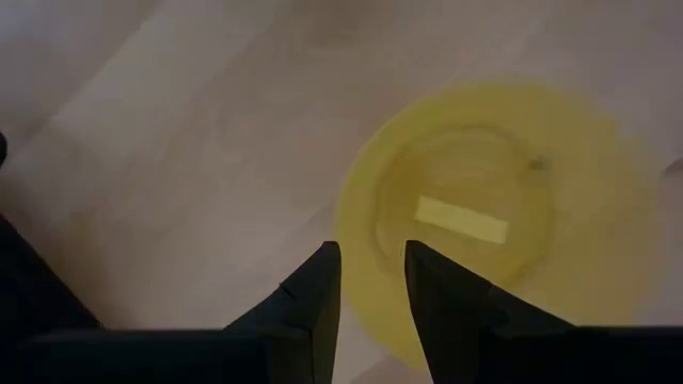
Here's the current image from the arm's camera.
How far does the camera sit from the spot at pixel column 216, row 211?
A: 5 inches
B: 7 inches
B
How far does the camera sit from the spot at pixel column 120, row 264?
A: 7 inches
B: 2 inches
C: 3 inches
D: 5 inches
A
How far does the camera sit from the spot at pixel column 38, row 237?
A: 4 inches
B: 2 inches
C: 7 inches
C
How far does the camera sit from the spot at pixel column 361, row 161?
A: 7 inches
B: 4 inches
A
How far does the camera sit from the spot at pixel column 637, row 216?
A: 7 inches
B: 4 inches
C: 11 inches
A
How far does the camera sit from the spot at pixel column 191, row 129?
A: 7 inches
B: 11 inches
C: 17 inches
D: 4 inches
A
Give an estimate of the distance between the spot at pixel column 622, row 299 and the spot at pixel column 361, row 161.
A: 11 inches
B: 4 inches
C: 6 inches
C
